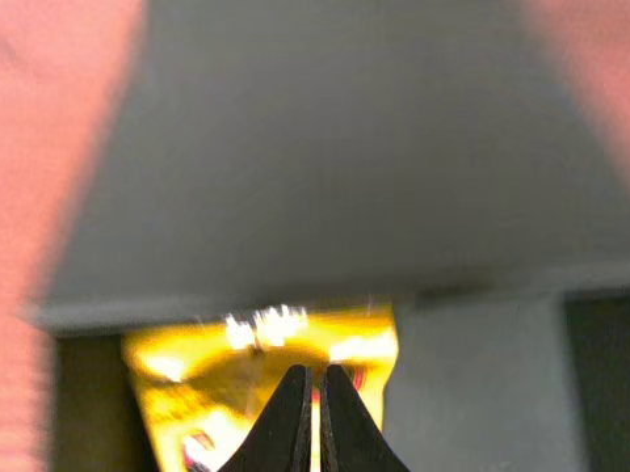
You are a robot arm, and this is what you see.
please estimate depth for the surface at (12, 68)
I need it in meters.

From the viewpoint of this photo, the surface at (12, 68) is 0.245 m away.

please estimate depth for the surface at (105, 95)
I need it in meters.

From the viewpoint of this photo, the surface at (105, 95) is 0.238 m away.

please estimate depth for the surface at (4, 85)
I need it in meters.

From the viewpoint of this photo, the surface at (4, 85) is 0.244 m away.

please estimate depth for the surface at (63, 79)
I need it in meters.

From the viewpoint of this photo, the surface at (63, 79) is 0.242 m away.

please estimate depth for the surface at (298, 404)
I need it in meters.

From the viewpoint of this photo, the surface at (298, 404) is 0.073 m away.

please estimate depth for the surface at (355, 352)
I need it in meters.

From the viewpoint of this photo, the surface at (355, 352) is 0.188 m away.

